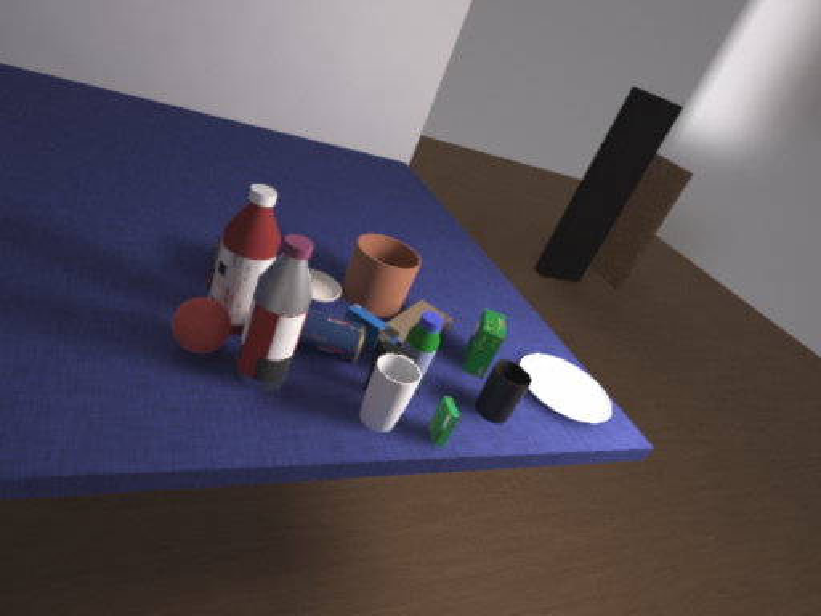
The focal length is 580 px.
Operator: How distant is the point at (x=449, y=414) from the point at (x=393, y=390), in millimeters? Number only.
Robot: 77
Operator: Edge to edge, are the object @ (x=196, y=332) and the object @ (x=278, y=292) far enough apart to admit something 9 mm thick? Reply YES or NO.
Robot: YES
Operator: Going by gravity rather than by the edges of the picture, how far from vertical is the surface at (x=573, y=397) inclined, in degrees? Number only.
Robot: 90
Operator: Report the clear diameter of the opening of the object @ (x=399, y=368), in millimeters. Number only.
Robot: 49
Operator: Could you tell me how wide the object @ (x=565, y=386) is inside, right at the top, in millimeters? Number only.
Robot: 150
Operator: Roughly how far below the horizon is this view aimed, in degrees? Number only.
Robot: 28
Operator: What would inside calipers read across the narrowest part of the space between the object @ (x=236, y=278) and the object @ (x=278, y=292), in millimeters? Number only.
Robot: 45
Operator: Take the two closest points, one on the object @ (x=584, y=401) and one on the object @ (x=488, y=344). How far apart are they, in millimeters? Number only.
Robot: 55
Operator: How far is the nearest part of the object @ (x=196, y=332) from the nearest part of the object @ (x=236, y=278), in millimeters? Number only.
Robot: 13
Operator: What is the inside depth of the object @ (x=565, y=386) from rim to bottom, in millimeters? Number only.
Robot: 10
